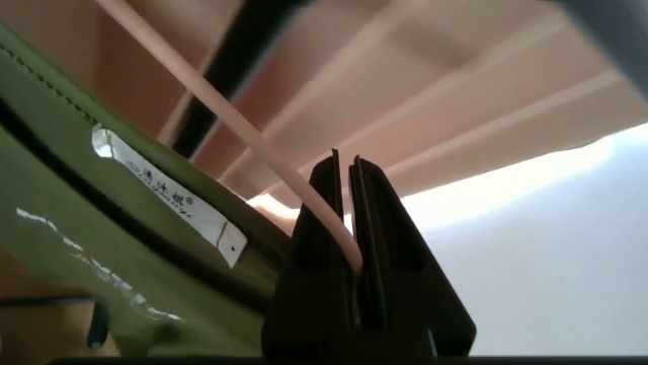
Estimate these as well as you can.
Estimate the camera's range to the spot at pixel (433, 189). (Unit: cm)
The z-distance from the camera to the spot at pixel (433, 189) is 94.7 centimeters.
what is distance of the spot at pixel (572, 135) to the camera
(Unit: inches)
Seen from the camera, the spot at pixel (572, 135) lies at a depth of 27.3 inches.
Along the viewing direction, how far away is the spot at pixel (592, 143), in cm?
The spot at pixel (592, 143) appears at a camera distance of 69.8 centimeters.
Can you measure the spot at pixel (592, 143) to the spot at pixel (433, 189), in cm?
The distance of the spot at pixel (592, 143) from the spot at pixel (433, 189) is about 37.2 centimeters.
